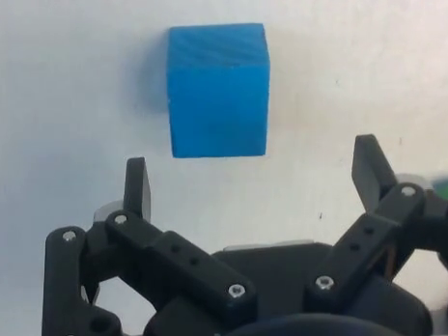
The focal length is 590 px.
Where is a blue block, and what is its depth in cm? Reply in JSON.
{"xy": [217, 63], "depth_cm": 27.5}
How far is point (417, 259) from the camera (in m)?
0.416
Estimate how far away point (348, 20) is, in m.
0.307
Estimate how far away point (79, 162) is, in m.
0.368
